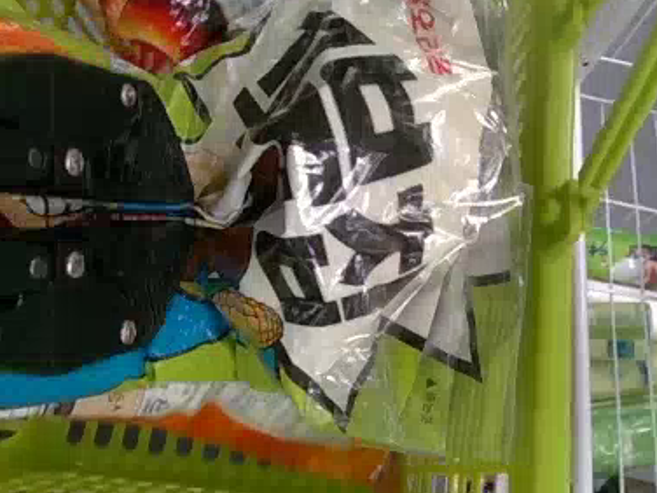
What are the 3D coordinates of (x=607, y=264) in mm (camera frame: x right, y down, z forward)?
(300, 20, 712)

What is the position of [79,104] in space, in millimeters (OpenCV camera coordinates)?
(-46, -27, 136)

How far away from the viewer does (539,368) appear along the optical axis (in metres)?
0.240

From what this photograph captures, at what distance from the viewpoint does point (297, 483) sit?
15.88 inches

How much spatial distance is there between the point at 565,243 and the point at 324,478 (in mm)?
225

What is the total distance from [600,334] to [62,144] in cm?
62.3

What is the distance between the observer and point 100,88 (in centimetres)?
14.0

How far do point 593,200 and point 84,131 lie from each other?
17.6cm

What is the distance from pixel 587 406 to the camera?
40.4cm

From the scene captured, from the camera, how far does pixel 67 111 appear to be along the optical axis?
13.3 cm

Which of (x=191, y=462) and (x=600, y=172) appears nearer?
(x=600, y=172)

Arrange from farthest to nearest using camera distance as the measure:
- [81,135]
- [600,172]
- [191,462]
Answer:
1. [191,462]
2. [600,172]
3. [81,135]

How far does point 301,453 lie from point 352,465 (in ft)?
0.099

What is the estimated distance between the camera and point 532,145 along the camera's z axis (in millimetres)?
269

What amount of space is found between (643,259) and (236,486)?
1.693ft

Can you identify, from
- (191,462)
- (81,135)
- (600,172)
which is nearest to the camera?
(81,135)

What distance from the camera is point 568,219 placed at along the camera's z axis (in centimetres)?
24.7

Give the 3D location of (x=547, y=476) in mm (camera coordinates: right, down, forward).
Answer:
(74, 78, 229)

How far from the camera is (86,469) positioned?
390 mm

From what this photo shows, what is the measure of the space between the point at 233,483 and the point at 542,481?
0.215 m

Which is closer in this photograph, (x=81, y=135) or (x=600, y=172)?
(x=81, y=135)

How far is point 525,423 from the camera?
0.787 ft
